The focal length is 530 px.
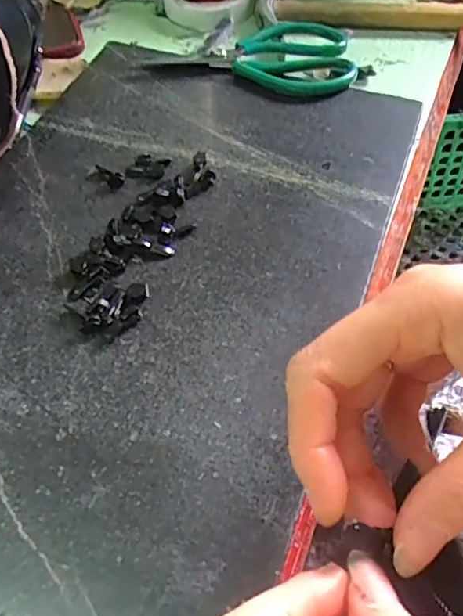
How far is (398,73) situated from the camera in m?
0.496

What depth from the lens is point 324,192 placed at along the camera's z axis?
38.5cm

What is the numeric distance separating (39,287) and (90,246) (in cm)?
4.2

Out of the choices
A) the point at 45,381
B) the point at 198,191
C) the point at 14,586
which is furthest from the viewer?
the point at 198,191

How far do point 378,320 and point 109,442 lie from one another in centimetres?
18.2

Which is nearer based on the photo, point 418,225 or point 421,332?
point 421,332

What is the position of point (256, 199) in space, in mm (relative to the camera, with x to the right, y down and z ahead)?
(18, -79, 384)

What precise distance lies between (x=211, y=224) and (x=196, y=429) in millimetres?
151

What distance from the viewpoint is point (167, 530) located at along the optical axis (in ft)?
0.850

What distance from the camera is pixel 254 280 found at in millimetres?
343

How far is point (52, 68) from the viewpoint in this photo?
20.13 inches

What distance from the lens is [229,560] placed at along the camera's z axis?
251mm

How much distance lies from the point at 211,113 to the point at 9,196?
17.2 cm

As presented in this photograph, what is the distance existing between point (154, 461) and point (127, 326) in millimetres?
87

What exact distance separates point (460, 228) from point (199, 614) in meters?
0.649

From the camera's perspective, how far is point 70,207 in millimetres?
387

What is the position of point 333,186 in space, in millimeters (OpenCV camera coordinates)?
(75, -89, 388)

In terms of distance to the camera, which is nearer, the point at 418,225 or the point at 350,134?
the point at 350,134

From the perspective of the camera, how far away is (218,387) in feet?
0.990

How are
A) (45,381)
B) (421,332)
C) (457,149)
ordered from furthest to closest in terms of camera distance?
(457,149)
(45,381)
(421,332)

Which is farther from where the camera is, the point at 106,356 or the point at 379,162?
the point at 379,162

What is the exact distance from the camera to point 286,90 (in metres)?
0.451

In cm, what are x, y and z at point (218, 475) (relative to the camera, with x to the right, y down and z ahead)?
(-0.7, 8.6, 27.3)
